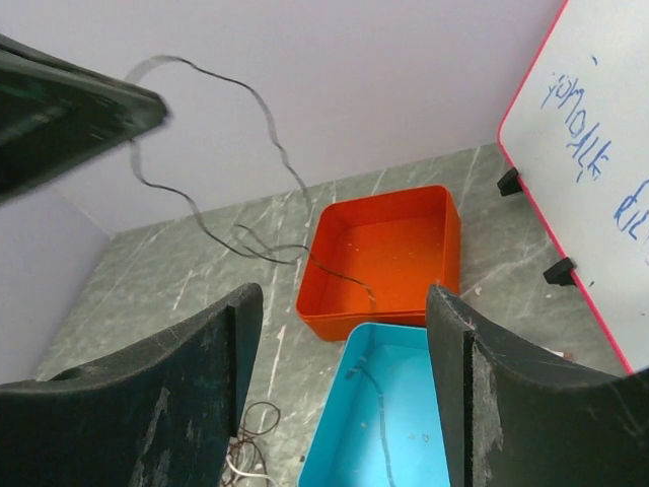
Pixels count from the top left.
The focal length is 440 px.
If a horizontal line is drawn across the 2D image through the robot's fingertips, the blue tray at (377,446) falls below it.
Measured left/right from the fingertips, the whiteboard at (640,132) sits 25.0 centimeters right.
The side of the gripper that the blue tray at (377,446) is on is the right.
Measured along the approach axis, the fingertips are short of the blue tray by 4.6 centimeters.
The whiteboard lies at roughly 38.2 centimeters from the camera.
